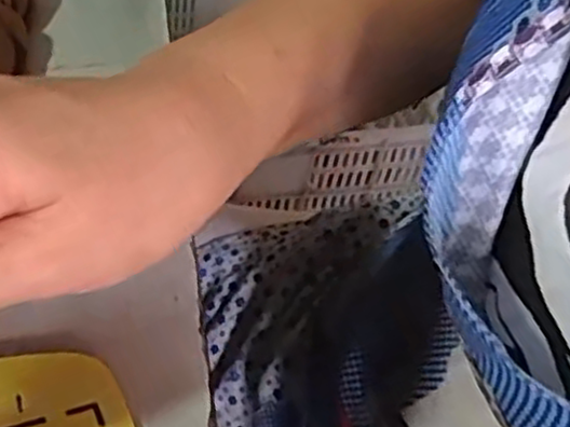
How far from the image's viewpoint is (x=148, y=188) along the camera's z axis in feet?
0.589

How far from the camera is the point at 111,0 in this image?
33.5 centimetres

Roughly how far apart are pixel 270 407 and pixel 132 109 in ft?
0.856

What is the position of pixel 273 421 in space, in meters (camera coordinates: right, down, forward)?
(-0.009, 0.106, 0.402)

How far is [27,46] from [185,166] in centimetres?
14.8

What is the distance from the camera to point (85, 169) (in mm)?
167

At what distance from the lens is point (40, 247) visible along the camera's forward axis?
0.549ft

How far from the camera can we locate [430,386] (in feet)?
0.899

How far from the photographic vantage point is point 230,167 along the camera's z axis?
0.203m

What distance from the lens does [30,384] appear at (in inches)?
8.08

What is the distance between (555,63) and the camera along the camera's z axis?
20.3 cm

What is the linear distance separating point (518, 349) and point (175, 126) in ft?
0.364

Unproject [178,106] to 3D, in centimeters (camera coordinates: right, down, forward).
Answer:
(-2.8, -2.9, 19.2)

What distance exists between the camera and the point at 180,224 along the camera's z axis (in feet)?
0.638

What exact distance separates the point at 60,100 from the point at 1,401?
9.0cm

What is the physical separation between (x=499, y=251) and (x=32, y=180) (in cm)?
13.2

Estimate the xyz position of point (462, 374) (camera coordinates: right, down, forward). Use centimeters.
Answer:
(5.5, 5.1, 26.6)
